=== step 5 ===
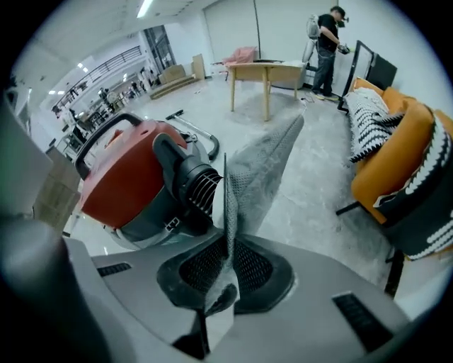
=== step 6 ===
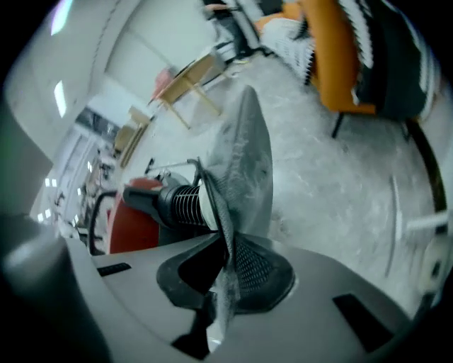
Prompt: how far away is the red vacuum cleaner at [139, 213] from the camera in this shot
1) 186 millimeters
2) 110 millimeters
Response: 2)

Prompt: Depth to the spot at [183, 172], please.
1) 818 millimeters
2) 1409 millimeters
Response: 1)

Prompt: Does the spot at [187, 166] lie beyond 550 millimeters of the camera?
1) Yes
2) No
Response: 1)

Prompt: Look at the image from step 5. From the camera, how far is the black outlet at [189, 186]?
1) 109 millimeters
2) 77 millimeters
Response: 1)

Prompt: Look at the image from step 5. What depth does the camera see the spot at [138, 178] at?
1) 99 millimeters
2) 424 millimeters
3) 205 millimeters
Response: 1)

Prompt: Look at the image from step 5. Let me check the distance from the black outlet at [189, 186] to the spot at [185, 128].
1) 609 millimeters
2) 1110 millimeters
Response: 2)

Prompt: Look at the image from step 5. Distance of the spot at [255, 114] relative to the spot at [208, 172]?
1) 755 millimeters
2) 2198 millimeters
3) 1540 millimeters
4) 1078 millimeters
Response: 4)

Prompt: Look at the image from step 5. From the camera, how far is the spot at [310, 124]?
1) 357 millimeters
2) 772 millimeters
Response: 2)

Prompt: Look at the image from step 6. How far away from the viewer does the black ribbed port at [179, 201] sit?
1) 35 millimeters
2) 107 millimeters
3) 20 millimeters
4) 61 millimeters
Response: 2)

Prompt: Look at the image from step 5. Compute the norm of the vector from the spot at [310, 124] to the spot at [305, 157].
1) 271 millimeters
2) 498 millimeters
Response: 2)

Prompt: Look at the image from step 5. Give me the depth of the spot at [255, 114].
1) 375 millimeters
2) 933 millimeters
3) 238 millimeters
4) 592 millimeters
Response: 2)

